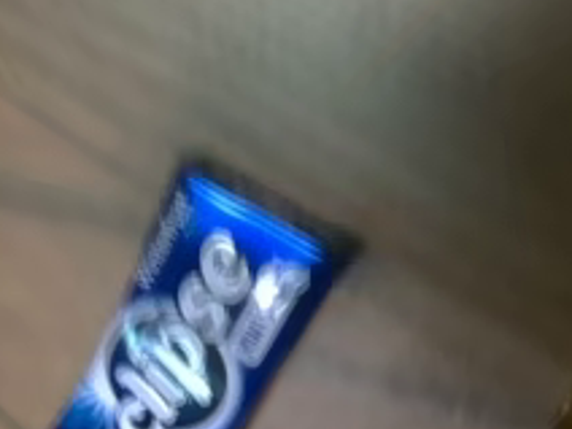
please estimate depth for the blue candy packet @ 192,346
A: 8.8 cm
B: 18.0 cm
B: 18.0 cm
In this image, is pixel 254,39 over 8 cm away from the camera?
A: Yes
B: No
A: Yes
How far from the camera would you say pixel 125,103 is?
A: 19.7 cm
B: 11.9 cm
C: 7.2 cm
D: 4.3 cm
A: 19.7 cm
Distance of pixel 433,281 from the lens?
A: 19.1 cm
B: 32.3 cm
A: 19.1 cm
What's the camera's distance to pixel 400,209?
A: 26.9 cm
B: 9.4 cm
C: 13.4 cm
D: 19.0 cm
D: 19.0 cm
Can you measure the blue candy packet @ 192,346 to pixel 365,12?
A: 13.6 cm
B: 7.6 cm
B: 7.6 cm
